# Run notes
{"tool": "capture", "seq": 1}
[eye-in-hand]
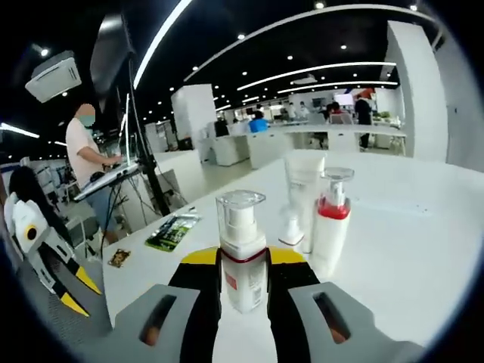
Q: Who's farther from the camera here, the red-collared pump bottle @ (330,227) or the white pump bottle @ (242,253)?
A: the red-collared pump bottle
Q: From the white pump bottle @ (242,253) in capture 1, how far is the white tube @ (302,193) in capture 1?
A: 0.12 m
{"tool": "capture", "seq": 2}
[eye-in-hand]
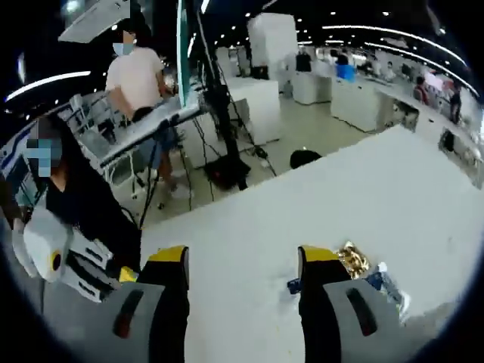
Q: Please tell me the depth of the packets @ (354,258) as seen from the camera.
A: 0.18 m
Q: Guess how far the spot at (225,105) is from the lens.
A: 0.45 m
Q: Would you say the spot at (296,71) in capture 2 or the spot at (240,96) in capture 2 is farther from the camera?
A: the spot at (296,71) in capture 2
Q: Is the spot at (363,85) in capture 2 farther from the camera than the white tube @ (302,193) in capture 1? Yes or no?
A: yes
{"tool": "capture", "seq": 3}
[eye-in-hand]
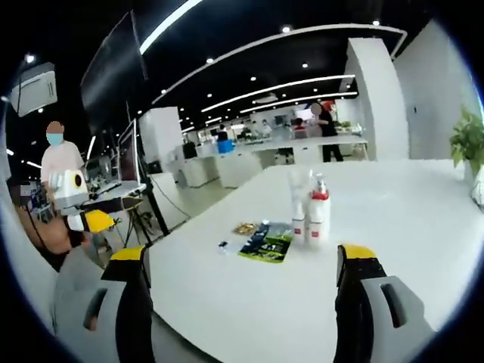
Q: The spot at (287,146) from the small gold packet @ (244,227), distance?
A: 2.21 m
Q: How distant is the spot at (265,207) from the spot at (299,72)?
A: 4.59 m
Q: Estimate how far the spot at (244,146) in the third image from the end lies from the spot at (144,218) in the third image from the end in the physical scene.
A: 3.07 m
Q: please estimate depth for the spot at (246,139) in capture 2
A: 1.99 m
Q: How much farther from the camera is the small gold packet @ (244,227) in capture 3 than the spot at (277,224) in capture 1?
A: 0.12 m
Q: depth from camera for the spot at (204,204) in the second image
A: 1.47 m
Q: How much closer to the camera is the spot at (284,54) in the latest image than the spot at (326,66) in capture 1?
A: 0.78 m
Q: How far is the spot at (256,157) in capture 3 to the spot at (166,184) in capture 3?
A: 1.73 m
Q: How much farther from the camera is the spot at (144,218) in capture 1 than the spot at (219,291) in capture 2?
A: 1.38 m
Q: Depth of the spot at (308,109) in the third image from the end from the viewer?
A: 5.06 m
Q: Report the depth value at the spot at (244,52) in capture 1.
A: 2.92 m
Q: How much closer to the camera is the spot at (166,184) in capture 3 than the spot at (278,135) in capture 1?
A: 0.71 m
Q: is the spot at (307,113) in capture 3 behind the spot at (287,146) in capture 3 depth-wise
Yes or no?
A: yes
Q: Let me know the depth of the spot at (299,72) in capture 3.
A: 3.60 m
